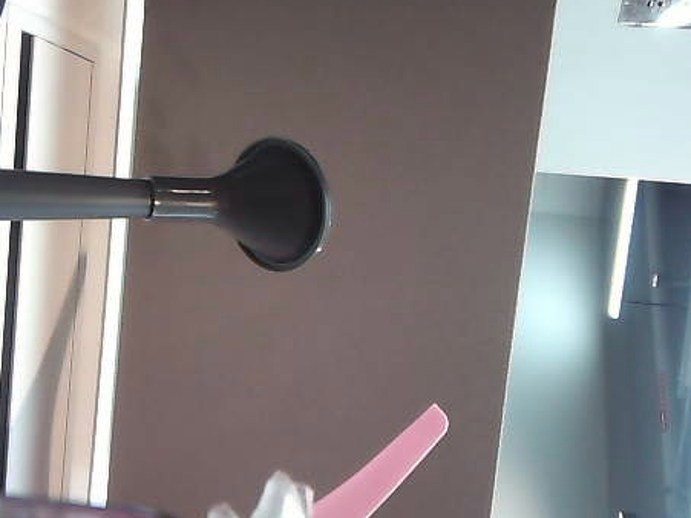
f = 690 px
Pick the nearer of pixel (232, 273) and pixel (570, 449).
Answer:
Pixel (232, 273)
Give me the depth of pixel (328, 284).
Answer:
21.8 inches
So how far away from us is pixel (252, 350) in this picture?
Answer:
22.4 inches
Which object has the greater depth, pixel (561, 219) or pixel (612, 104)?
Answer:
Pixel (561, 219)
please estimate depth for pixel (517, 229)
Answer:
20.6 inches
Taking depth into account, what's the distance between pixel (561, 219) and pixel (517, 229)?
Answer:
160.6 inches
